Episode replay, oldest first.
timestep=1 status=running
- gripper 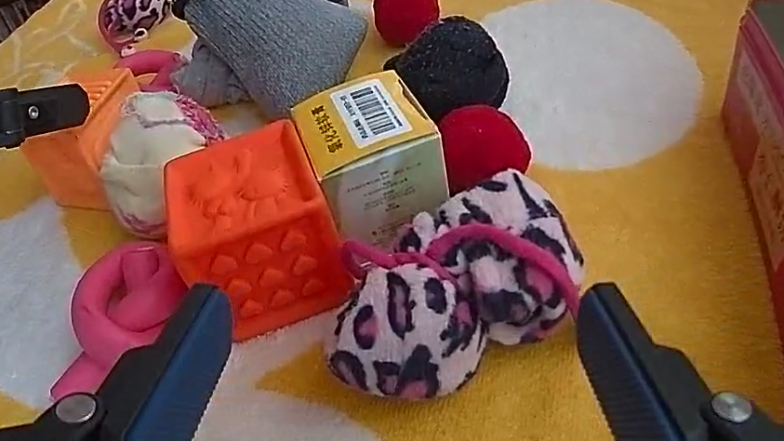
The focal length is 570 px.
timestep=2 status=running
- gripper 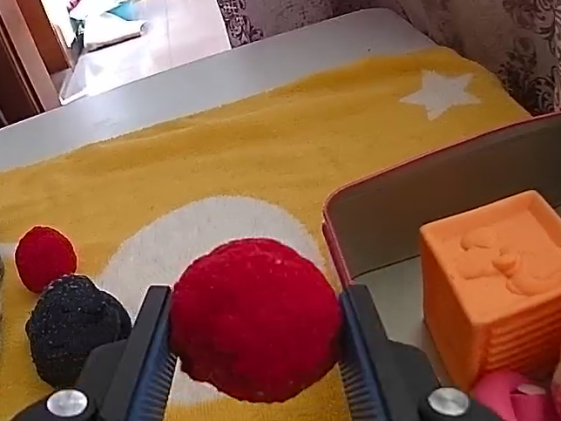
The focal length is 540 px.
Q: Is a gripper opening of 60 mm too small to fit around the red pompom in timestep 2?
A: No
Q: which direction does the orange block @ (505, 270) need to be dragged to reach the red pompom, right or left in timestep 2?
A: Left
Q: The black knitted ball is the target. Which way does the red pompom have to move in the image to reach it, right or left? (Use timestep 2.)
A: Left
